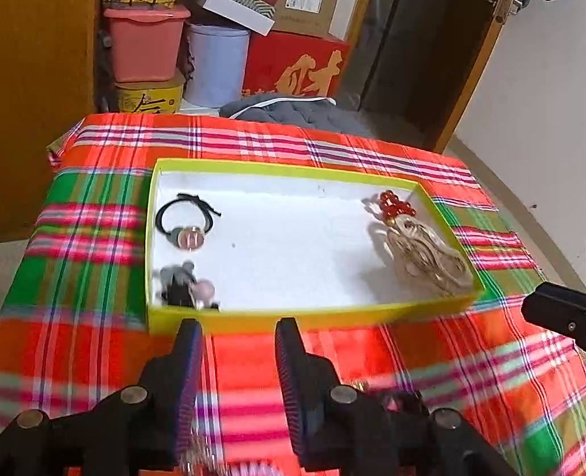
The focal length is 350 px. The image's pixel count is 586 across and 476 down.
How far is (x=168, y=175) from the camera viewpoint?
288 mm

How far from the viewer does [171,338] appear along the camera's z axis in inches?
8.10

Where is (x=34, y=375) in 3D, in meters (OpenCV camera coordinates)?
(-0.150, 0.085, 0.154)

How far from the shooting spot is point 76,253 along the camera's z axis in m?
0.22

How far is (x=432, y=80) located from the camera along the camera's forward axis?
1836 mm

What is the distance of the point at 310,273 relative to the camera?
0.911 feet

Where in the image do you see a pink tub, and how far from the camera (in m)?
[143,42], 0.719 m

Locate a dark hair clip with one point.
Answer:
(187, 289)

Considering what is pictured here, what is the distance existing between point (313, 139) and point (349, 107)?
63.51 inches

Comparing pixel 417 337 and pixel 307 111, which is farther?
pixel 307 111

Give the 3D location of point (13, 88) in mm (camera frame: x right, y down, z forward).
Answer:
(-515, -291, 457)

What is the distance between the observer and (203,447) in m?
0.17

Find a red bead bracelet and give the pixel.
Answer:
(396,204)

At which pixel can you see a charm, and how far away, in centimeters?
(182,224), 27.3 centimeters

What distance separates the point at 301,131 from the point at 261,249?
0.22 meters

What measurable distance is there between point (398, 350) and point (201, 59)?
93.7 cm

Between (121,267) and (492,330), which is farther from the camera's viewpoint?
(492,330)

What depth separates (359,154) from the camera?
17.58 inches

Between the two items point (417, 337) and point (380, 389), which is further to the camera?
point (417, 337)

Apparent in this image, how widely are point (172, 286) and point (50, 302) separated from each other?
0.09m

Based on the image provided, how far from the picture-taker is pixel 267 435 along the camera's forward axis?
0.18 metres
